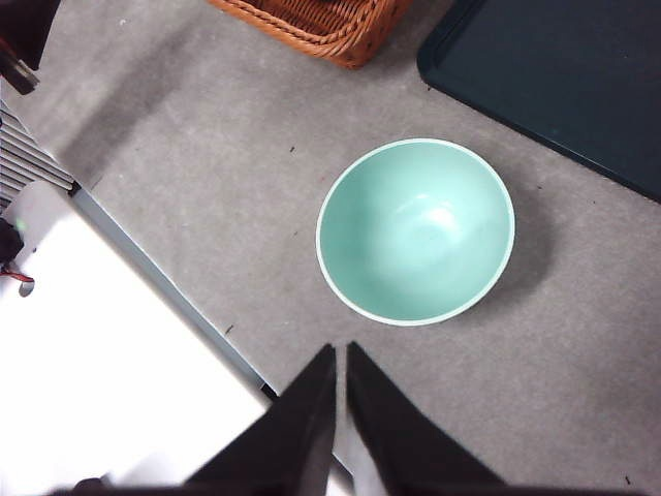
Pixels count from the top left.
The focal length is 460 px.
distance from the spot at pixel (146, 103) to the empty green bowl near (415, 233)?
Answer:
The distance from the spot at pixel (146, 103) to the empty green bowl near (415, 233) is 13 in.
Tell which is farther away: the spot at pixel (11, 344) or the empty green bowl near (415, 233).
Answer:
Checking the spot at pixel (11, 344) against the empty green bowl near (415, 233), the farther from the camera turns out to be the spot at pixel (11, 344).
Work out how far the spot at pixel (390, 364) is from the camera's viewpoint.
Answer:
The spot at pixel (390, 364) lies at roughly 12 in from the camera.
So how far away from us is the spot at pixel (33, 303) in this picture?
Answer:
As far as I can tell, the spot at pixel (33, 303) is 17 in from the camera.
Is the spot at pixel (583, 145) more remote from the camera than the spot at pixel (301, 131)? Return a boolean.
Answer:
false
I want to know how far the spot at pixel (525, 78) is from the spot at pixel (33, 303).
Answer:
The distance separating the spot at pixel (525, 78) and the spot at pixel (33, 303) is roughly 18 in.
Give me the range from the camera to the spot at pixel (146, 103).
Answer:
From the viewpoint of this photo, the spot at pixel (146, 103) is 19 in away.
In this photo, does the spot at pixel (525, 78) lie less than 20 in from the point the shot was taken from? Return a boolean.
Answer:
true
